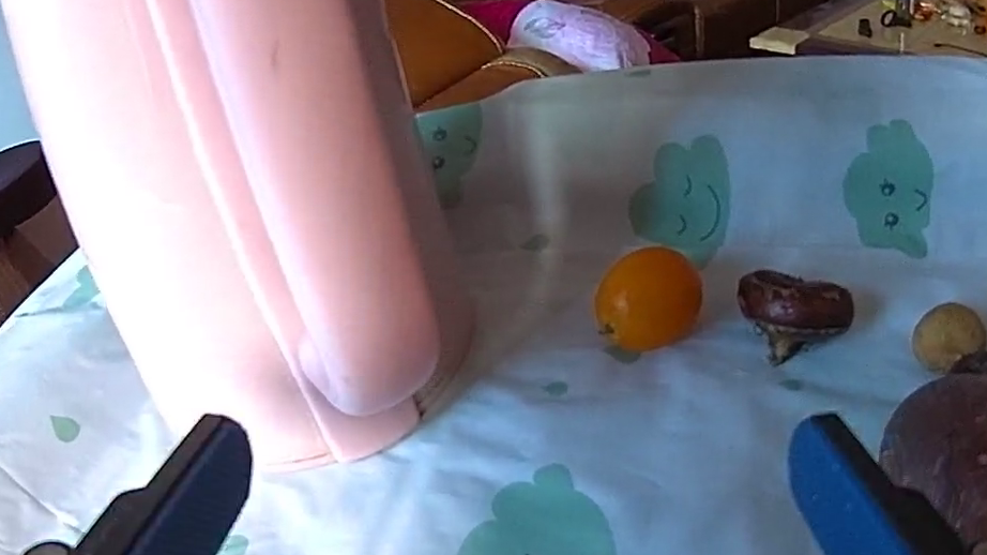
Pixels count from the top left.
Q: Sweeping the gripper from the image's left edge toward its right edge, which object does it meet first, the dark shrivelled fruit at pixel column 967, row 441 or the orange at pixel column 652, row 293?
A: The orange.
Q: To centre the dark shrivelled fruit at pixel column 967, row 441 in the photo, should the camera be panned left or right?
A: Right.
